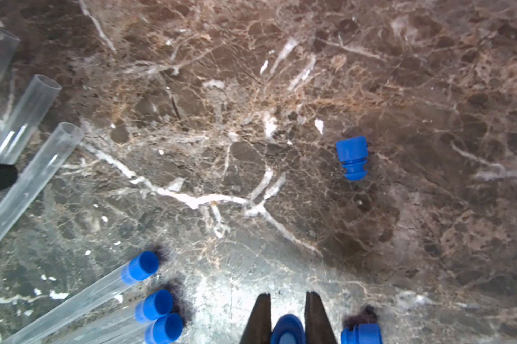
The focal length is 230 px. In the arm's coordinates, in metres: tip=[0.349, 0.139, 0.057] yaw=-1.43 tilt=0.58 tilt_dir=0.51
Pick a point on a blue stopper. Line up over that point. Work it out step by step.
Blue stopper: pixel (288, 343)
Going straight down, the gripper lands at: (285, 304)
Offset right in the picture ~ 0.005 m
Offset up in the picture ~ -0.003 m
Picture right, in the arm's axes = (cos(yaw), sin(yaw)) = (cos(-1.43), sin(-1.43)) = (0.140, -0.990)
Picture up, in the arm's axes = (-sin(yaw), cos(yaw)) = (0.990, 0.140)
Move = offset right * picture right + offset up * picture up = 0.005 * (0.140, -0.990) + (-0.003) * (0.990, 0.140) = (-0.002, -0.005) m
Target = tip + move = (0.349, 0.139) + (-0.002, -0.005) = (0.347, 0.134) m
Distance to move = sqrt((-0.002)**2 + (-0.005)**2) = 0.005 m
Already lined up (within 0.02 m)? 0.005 < 0.02, so yes
